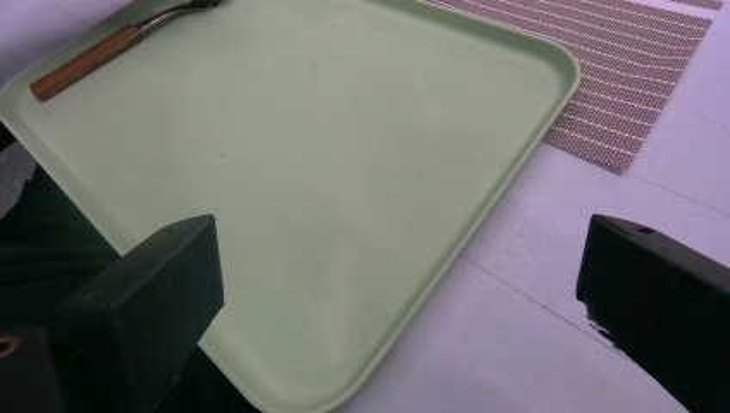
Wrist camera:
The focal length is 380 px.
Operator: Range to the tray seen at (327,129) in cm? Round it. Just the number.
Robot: 24
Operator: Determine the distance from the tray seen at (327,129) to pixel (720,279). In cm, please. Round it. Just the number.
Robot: 21
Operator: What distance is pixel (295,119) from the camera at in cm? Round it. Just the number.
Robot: 25
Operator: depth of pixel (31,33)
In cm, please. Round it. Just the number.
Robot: 37
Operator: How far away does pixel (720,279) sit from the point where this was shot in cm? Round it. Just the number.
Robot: 6
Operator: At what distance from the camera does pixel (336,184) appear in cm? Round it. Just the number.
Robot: 22
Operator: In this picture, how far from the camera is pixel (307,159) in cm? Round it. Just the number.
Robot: 23
